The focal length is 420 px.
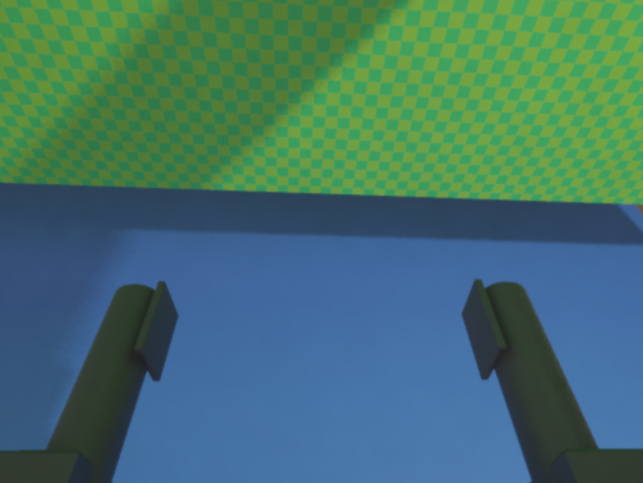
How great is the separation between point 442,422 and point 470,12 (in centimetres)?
35.8

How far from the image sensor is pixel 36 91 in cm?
32.3

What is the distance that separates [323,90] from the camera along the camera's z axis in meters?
0.33

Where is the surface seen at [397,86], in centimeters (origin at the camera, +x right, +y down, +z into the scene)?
(5.8, -11.8, 32.5)

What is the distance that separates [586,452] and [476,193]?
1.142ft

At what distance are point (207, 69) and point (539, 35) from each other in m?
0.24

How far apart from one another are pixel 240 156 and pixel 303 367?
9.07 inches

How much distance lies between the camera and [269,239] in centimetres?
58.4

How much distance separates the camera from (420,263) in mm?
568

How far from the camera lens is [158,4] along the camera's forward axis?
283 millimetres

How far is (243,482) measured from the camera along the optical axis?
0.37 meters

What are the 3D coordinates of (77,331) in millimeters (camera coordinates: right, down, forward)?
(-274, 101, 464)

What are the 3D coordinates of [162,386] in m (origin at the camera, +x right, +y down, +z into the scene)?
(-0.163, 0.148, 0.425)

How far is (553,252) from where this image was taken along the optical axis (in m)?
0.60

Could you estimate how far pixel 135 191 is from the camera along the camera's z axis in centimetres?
64.3

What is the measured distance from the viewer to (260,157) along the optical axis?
0.37m

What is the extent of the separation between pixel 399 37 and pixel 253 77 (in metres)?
0.11
